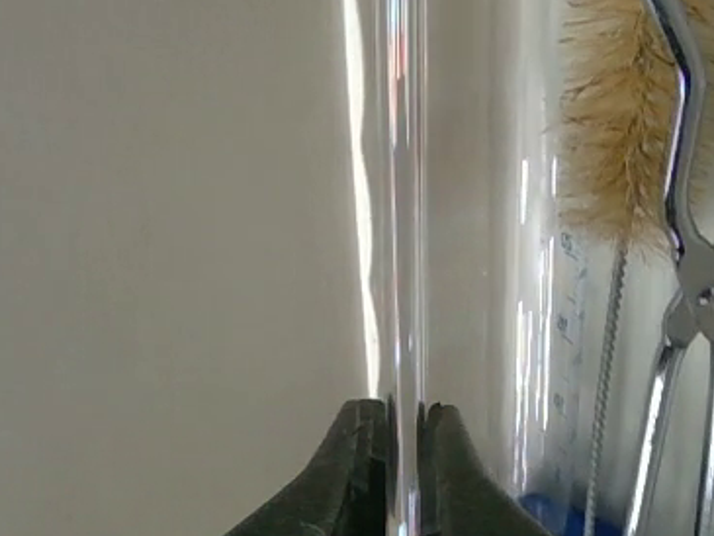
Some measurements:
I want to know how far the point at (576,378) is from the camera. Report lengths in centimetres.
19cm
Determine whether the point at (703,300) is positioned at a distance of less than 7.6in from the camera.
yes
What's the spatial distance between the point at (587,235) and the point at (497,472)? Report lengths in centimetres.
8cm
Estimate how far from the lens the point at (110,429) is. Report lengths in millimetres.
144mm
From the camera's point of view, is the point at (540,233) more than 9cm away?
yes
